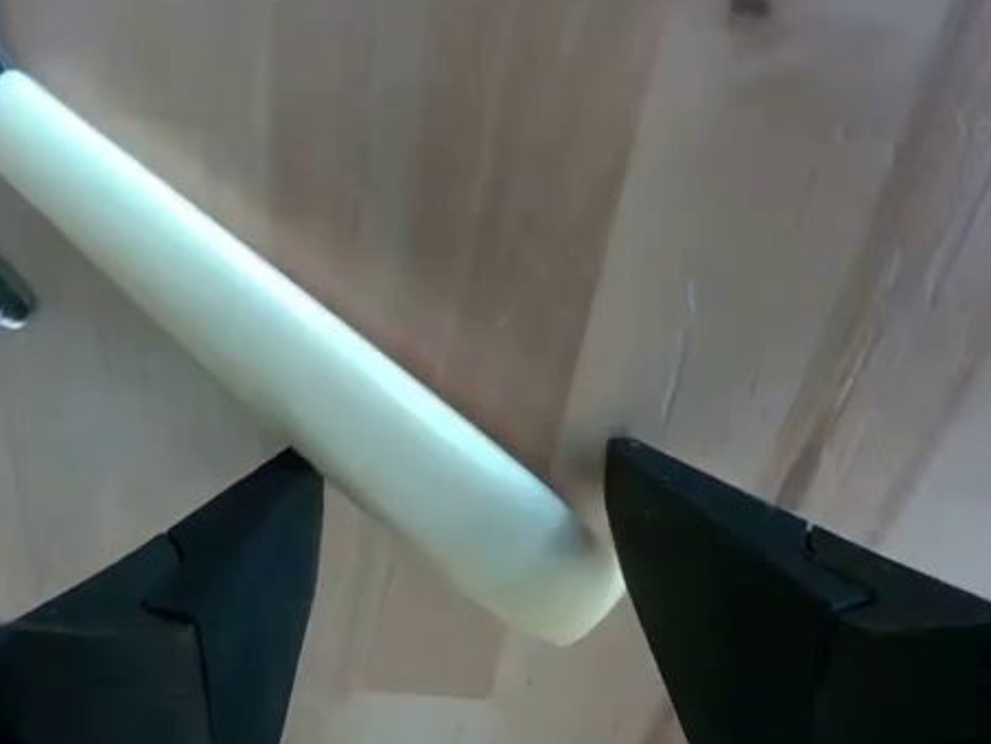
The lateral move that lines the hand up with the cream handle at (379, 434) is 0.6 inches to the left.
